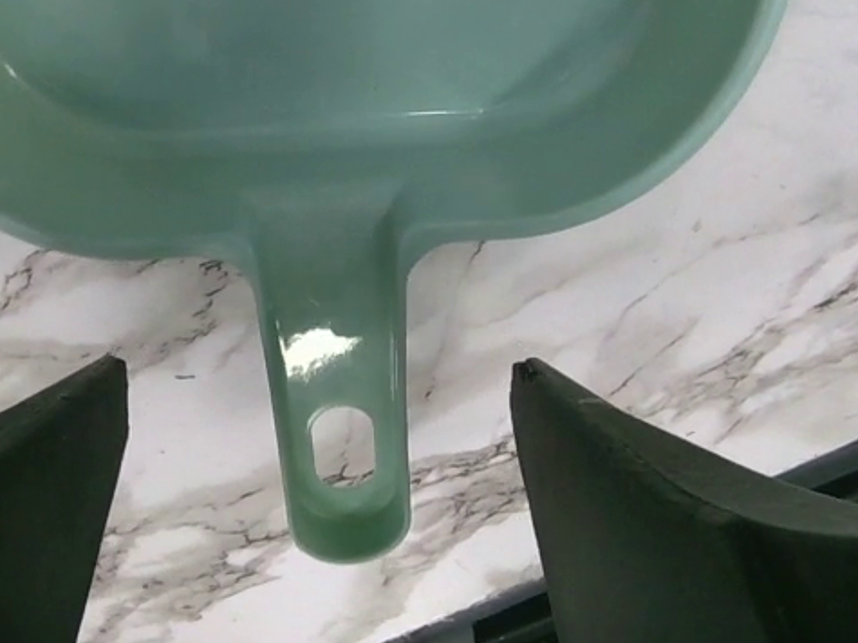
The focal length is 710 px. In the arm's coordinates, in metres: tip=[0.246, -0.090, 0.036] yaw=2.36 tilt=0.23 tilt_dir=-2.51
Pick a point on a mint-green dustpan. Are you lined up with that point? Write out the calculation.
Mint-green dustpan: at (302, 62)
Where the gripper would land: (319, 375)
Offset right in the image ≈ -0.001 m
Offset up in the image ≈ 0.058 m
Image right, in the arm's axes = (cos(yaw), sin(yaw)) = (cos(2.36), sin(2.36)) = (-0.710, 0.704)
Image up, in the arm's axes = (-sin(yaw), cos(yaw)) = (-0.704, -0.710)
Move = offset right * image right + offset up * image up = -0.001 * (-0.710, 0.704) + 0.058 * (-0.704, -0.710) = (-0.040, -0.042) m
Goal = tip + move = (0.246, -0.090) + (-0.040, -0.042) = (0.206, -0.132) m
Distance to move = sqrt((-0.040)^2 + (-0.042)^2) = 0.058 m
Lined up (within 0.02 m)? 0.058 >= 0.02, so no
